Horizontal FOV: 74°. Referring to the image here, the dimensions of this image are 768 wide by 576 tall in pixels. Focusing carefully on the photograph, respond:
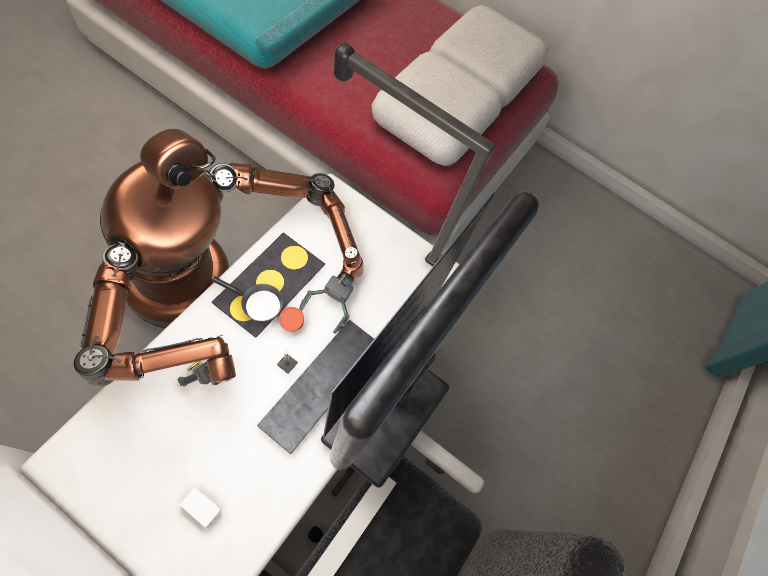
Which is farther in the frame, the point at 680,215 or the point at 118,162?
the point at 680,215

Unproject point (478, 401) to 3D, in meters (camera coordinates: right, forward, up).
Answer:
(0.491, 2.640, -0.589)

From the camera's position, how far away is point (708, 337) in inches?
117.68

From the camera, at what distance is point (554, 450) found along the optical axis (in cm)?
258.8

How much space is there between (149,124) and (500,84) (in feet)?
6.81

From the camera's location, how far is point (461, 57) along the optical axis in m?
2.49

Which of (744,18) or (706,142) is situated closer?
(744,18)

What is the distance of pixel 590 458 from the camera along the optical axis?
2596 millimetres

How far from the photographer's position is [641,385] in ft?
9.20

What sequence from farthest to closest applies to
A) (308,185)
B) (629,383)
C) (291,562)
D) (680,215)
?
(680,215), (629,383), (291,562), (308,185)

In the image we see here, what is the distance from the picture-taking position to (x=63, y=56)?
10.501 feet

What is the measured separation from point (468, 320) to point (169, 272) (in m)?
1.58

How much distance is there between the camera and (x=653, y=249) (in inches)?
126.04

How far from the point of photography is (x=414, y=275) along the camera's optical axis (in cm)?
205.7

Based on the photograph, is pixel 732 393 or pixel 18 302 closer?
pixel 18 302

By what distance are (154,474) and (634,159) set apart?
3.10 meters

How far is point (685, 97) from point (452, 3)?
4.829ft

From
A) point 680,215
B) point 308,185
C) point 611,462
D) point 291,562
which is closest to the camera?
point 308,185

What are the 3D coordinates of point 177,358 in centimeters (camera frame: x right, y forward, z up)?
(-61.8, 152.2, -21.1)

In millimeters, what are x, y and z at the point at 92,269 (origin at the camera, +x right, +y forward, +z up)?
(-1520, 2653, 96)

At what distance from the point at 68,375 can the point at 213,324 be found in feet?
3.54

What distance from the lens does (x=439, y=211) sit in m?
2.38

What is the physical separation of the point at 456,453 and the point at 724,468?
4.524ft
